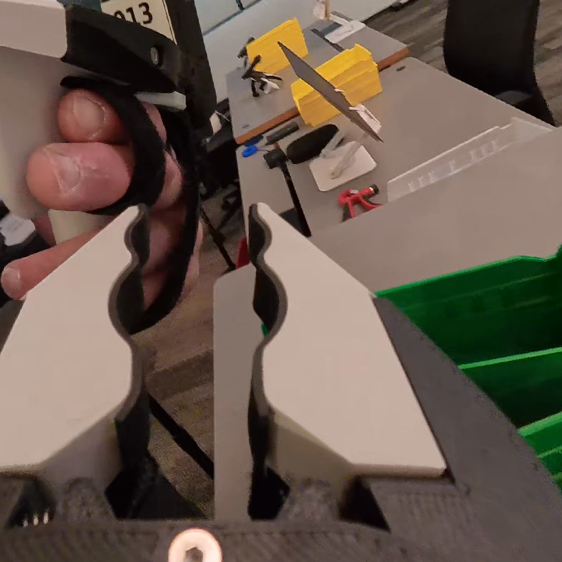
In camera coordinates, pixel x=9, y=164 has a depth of 0.109 m.
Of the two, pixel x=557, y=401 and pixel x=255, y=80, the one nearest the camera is pixel x=557, y=401.
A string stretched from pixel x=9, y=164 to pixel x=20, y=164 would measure 0.004 m.
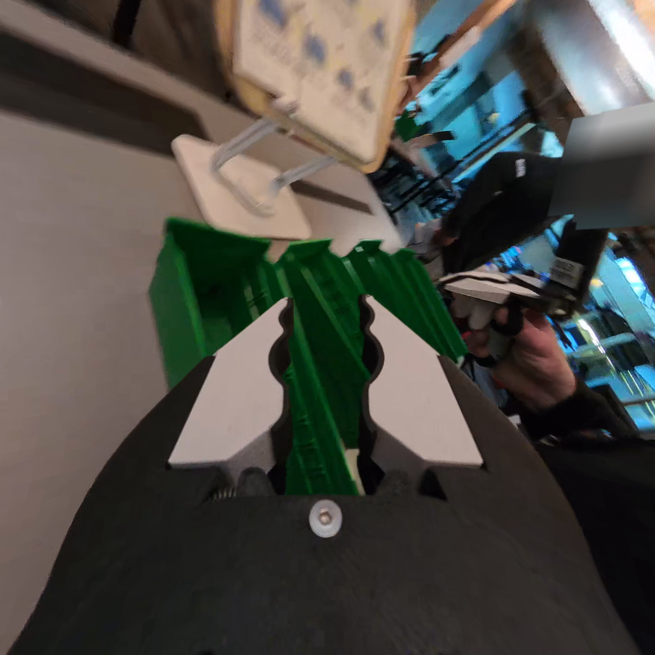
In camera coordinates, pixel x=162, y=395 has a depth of 0.257 m.
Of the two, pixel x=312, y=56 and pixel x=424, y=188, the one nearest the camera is pixel x=312, y=56.
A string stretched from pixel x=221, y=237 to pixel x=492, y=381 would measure 4.939 m.
